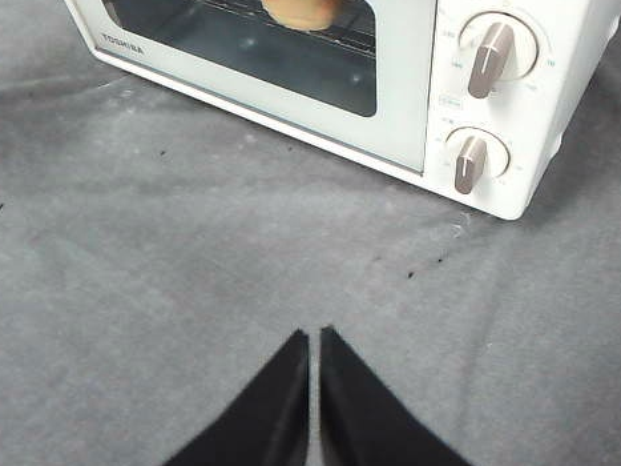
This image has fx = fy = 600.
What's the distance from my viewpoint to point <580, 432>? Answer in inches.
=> Roughly 12.8in.
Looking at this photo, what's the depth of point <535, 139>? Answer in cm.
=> I'd say 30.8cm.
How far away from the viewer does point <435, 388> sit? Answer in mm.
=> Its depth is about 346mm.
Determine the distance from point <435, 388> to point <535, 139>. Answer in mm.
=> They're about 148mm apart.
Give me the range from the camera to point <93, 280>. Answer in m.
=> It's roughly 0.406m from the lens.
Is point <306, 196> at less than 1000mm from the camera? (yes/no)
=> yes
